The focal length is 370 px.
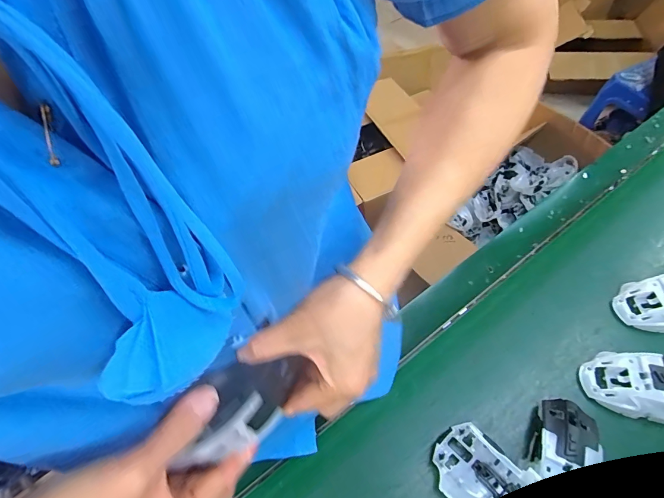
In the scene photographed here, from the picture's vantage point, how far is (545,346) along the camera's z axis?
1.395 ft

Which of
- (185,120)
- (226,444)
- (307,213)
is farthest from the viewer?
(226,444)

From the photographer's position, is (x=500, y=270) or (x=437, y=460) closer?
(x=437, y=460)

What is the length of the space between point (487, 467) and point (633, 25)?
2231 millimetres

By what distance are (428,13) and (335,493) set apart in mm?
413

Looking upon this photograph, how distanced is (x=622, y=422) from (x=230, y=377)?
15.91 inches

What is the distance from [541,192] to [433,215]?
0.81 meters

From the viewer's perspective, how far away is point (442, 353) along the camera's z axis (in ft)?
1.46

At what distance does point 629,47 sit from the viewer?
5.324ft

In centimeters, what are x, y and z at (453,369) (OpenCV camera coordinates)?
(14.4, 14.2, 42.6)

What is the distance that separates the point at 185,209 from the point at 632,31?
7.774ft

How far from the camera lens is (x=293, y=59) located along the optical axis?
0.421 ft

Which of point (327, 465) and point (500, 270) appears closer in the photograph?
point (327, 465)

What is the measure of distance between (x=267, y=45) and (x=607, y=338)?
489mm

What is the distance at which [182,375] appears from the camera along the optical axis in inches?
5.96

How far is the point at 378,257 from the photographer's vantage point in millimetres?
250

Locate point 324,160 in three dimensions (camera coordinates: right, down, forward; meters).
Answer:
(-0.003, -0.037, 0.154)

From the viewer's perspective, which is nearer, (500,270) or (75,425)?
(75,425)

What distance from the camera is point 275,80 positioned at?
12.8cm

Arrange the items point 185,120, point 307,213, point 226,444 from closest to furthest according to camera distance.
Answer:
point 185,120
point 307,213
point 226,444

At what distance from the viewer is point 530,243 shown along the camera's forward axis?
500mm

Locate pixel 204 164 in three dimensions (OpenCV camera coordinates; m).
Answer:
(-0.045, -0.030, 0.136)

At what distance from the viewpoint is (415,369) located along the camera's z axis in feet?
1.43
